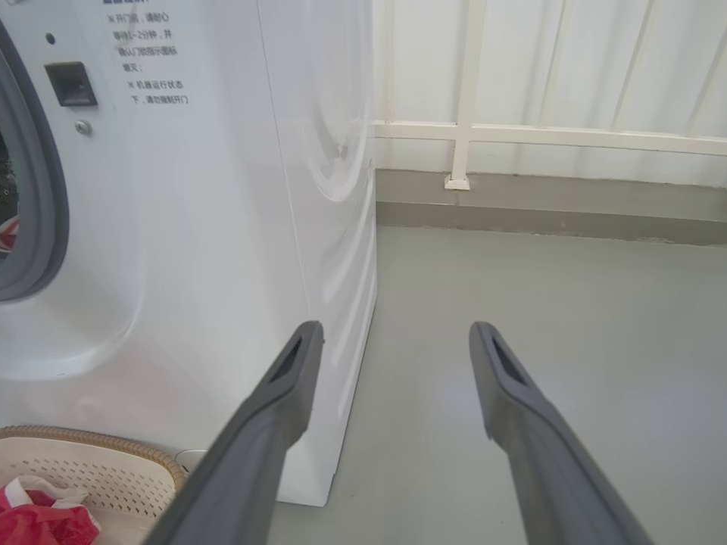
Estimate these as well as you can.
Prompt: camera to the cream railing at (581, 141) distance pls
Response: Roughly 40.8 in.

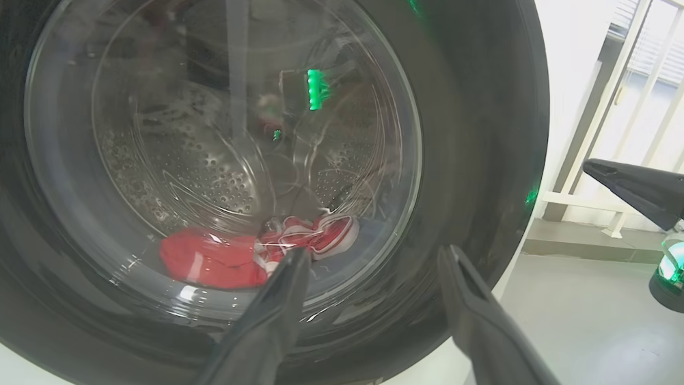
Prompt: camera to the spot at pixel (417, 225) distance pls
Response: Roughly 11.8 in.

